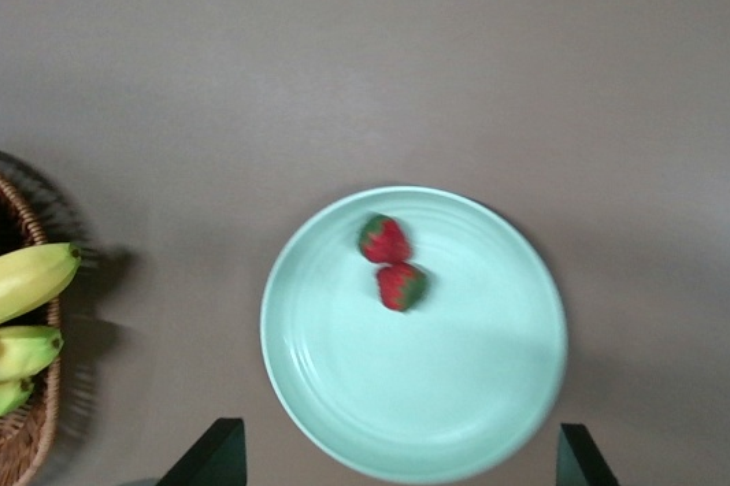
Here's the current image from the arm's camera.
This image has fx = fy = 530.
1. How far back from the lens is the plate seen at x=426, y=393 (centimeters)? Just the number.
36.5
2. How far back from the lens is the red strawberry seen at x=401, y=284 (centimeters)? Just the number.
33.2
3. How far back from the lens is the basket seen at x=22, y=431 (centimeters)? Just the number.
40.4
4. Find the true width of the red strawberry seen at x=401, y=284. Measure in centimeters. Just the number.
3.1
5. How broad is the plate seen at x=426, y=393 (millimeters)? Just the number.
200
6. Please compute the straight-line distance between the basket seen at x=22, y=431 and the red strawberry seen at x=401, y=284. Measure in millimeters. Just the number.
327
